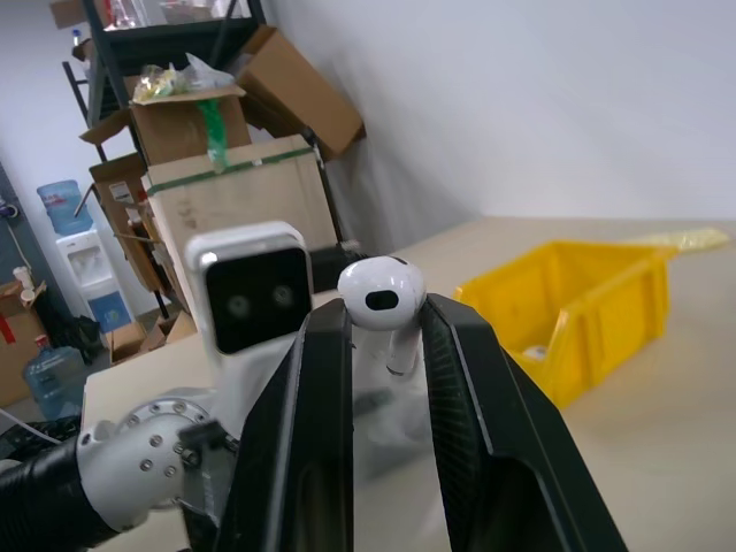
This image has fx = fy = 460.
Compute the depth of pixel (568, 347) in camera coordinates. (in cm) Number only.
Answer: 30.6
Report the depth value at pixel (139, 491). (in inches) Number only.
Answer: 8.2
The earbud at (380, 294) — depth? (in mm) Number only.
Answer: 97
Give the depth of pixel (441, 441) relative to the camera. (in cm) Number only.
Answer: 7.5
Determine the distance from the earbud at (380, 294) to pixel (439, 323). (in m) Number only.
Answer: 0.018
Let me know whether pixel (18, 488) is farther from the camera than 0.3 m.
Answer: no
